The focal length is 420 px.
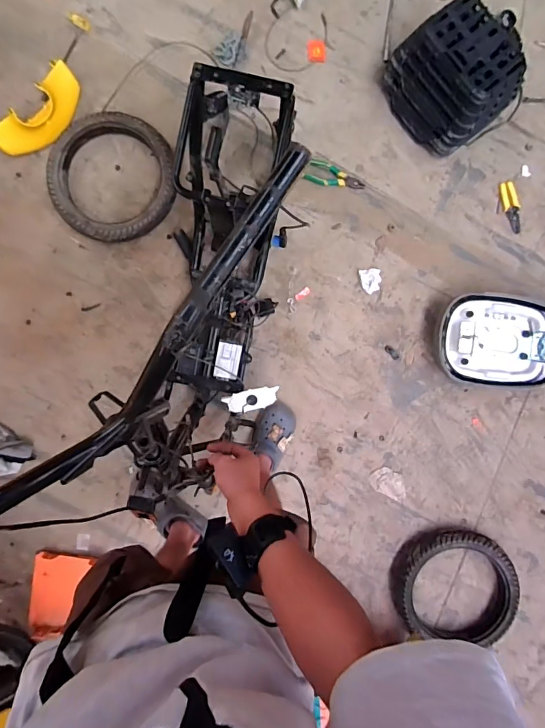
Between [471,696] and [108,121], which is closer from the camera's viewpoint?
[471,696]

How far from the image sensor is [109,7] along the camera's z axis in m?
1.26

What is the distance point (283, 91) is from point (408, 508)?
46.12 inches

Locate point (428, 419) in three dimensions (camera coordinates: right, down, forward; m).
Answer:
(0.487, 0.172, 1.309)

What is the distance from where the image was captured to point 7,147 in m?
1.20

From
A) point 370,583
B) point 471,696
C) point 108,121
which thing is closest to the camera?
point 471,696

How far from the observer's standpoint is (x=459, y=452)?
52.45 inches

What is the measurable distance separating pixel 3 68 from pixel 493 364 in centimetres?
169.3

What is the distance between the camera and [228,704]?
317mm

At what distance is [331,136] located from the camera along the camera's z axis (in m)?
1.31

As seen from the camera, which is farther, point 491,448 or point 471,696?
point 491,448

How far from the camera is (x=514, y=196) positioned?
1.31 m

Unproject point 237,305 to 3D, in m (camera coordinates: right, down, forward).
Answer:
(-0.100, -0.170, 1.213)

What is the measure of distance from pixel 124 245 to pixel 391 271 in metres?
0.82

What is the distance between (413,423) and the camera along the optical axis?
131.4 centimetres

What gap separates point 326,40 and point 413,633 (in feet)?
5.96

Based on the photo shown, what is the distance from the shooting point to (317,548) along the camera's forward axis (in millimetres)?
1322

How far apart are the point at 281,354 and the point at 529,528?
0.98 meters

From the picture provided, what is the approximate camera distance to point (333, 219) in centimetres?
128.4

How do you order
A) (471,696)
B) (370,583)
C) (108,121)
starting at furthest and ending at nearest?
(370,583), (108,121), (471,696)

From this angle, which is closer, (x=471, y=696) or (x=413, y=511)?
(x=471, y=696)

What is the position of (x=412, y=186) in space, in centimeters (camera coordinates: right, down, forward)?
(43.7, -55.5, 130.8)

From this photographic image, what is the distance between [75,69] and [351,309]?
1.10m
